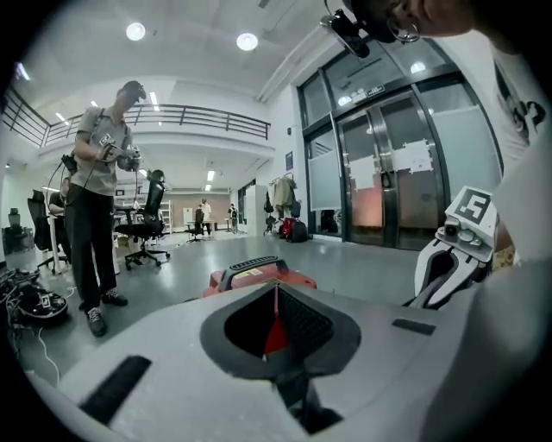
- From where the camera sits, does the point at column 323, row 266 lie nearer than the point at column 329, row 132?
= Yep
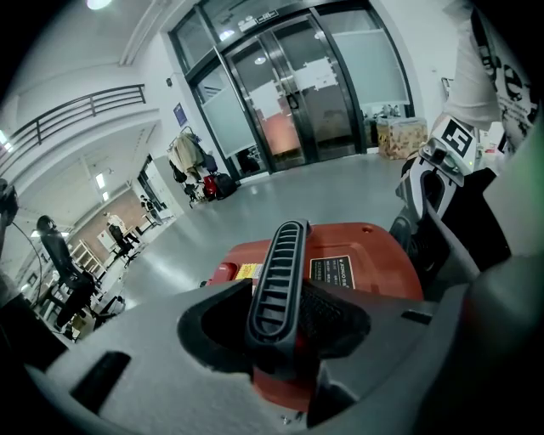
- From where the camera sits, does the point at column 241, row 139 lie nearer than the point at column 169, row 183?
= Yep
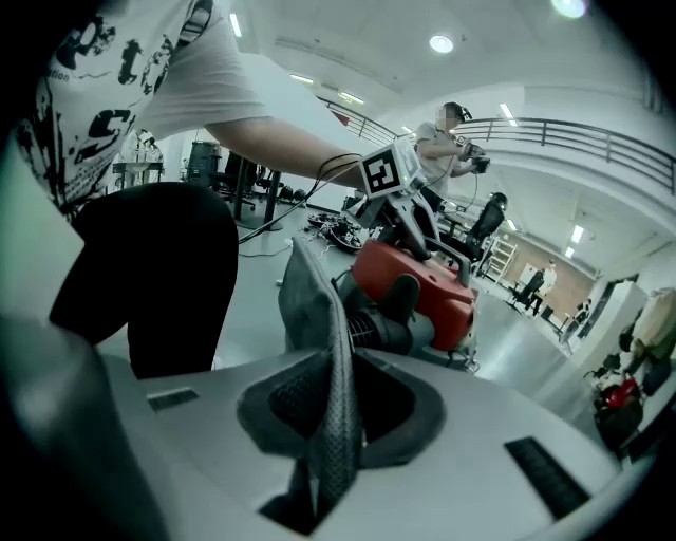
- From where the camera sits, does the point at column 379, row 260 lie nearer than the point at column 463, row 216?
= Yep
